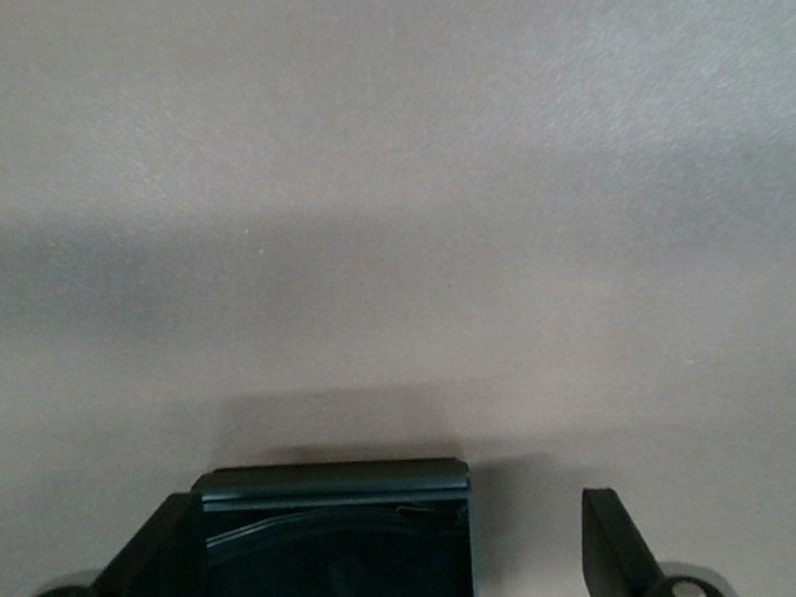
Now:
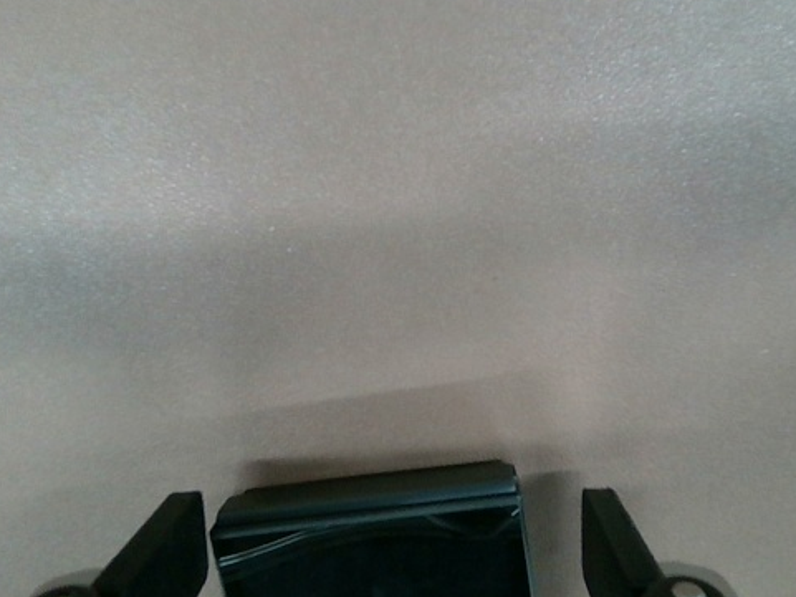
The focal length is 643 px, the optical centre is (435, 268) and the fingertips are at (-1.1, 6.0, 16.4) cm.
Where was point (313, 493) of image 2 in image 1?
[281, 478]
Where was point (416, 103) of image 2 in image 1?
[384, 122]
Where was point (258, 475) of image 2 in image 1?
[227, 458]
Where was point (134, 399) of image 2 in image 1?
[111, 384]
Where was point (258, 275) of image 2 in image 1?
[231, 274]
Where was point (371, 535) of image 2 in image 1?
[333, 527]
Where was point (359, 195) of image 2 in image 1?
[328, 205]
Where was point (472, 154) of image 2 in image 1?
[433, 171]
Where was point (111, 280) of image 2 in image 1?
[93, 272]
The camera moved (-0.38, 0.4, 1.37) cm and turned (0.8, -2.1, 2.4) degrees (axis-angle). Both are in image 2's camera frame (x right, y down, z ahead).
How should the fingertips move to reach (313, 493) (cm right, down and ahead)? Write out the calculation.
Match in image 1: (281, 478)
Lens distortion: small
Corrected for the turn = (281, 478) rotated by (-0.8, 2.1, -2.4) degrees = (314, 492)
Shift in x = 314 - 313 = 1 px, too small to triangulate
Depth ≈ 14.7 cm
Right of the camera = (x - centre x) × depth / focal length = (313 - 435) × 14.7 / 643 = -2.8 cm
Down from the camera = (y - centre y) × depth / focal length = (493 - 268) × 14.7 / 643 = 5.1 cm
Offset = (right, down, depth) - fingertips = (-2.8, 5.1, 14.7) - (-1.1, 6.0, 16.4) = (-1.7, -0.9, -1.7) cm
Between the fingers? maybe
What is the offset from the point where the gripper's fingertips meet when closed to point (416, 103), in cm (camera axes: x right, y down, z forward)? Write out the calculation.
Match in image 1: (384, 122)
Lens distortion: small
Corrected for the turn = (384, 122) rotated by (-0.8, 2.1, -2.4) degrees = (402, 134)
Shift in y = 134 - 103 = 31 px
Pixels from centre = 134 - 268 = -134 px
Depth = (focal length × move down - pixels from centre × move ahead) / shift = (643 × 0.4 - (-134) × 1.37) / 31 = (257.2 - (-183.58)) / 31 = 440.78 / 31 = 14.2 cm
Right of the camera = (x - centre x) × depth / focal length = (416 - 435) × 14.2 / 643 = -0.4 cm
Down from the camera = (y - centre y) × depth / focal length = (103 - 268) × 14.2 / 643 = -3.6 cm
Offset = (right, down, depth) - fingertips = (-0.4, -3.6, 14.2) - (-1.1, 6.0, 16.4) = (0.7, -9.6, -2.2) cm
Between the fingers? no
